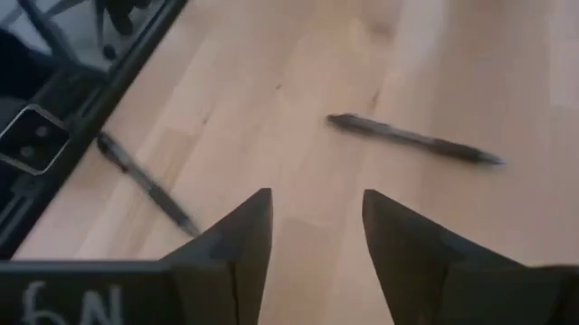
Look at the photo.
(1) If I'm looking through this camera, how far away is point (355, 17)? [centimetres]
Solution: 30.9 centimetres
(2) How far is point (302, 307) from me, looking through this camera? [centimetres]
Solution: 19.7 centimetres
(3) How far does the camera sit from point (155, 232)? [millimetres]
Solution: 223 millimetres
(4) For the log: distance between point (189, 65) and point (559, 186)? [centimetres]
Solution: 33.5 centimetres
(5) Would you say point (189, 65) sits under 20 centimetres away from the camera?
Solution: no
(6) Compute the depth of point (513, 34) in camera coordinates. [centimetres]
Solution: 28.8 centimetres
